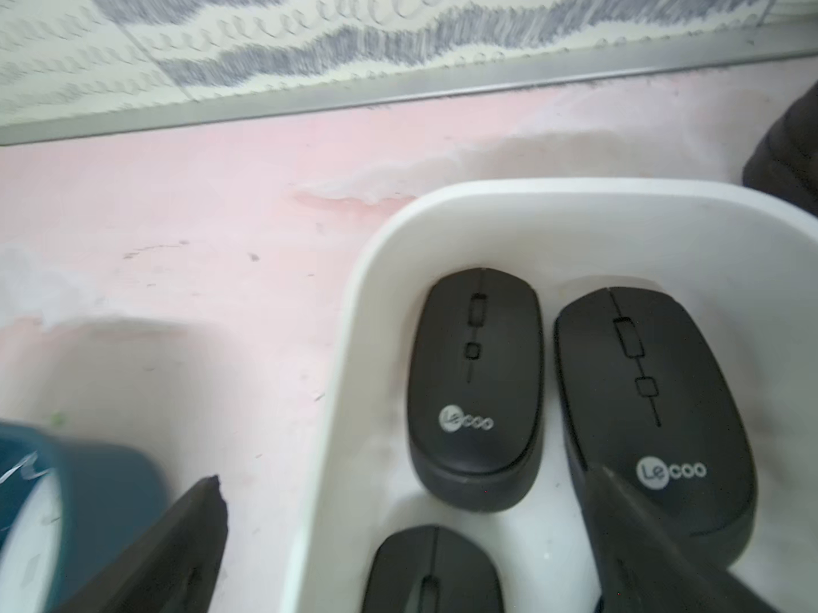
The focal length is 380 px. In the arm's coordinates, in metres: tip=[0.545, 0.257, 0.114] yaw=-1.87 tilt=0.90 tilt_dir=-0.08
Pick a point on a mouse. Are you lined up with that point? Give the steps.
Mouse: at (477, 354)
Spot straight below the gripper: (443, 481)
Error right in the picture ≈ 0.017 m
Error up in the picture ≈ 0.045 m
Picture right, in the arm's axes = (cos(yaw), sin(yaw)) = (cos(-1.87), sin(-1.87)) = (-0.295, -0.956)
Picture up, in the arm's axes = (-sin(yaw), cos(yaw)) = (0.956, -0.295)
Move = error right × picture right + error up × picture up = 0.017 × (-0.295, -0.956) + 0.045 × (0.956, -0.295) = (0.038, -0.030) m
Target = tip + move = (0.545, 0.257) + (0.038, -0.030) = (0.583, 0.227) m
Distance to move = √(0.038² + (-0.030)²) = 0.048 m
Lined up (within 0.02 m)? 0.048 ≥ 0.02, so no
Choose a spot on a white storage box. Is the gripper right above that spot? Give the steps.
White storage box: at (801, 316)
Spot straight below the gripper: (443, 481)
Error right in the picture ≈ 0.122 m
Error up in the picture ≈ 0.048 m
Picture right, in the arm's axes = (cos(yaw), sin(yaw)) = (cos(-1.87), sin(-1.87)) = (-0.295, -0.956)
Picture up, in the arm's axes = (-sin(yaw), cos(yaw)) = (0.956, -0.295)
Move = error right × picture right + error up × picture up = 0.122 × (-0.295, -0.956) + 0.048 × (0.956, -0.295) = (0.010, -0.131) m
Target = tip + move = (0.545, 0.257) + (0.010, -0.131) = (0.555, 0.126) m
Distance to move = √(0.010² + (-0.131)²) = 0.131 m
Lined up (within 0.02 m)? 0.131 ≥ 0.02, so no
